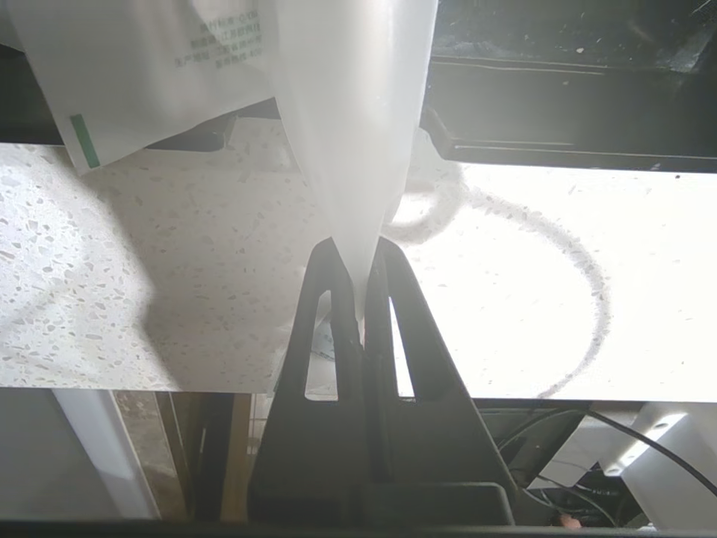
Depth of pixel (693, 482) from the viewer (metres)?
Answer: Pixel (693, 482) sits about 0.456 m away.
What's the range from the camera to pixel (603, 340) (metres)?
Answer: 0.246 m or so.
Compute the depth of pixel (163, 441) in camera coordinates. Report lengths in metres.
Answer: 0.648 m from the camera.
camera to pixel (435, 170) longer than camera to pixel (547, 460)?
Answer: no
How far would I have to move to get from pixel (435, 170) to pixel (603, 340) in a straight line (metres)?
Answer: ~0.138 m
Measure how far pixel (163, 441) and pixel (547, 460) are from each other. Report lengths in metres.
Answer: It's about 0.482 m.
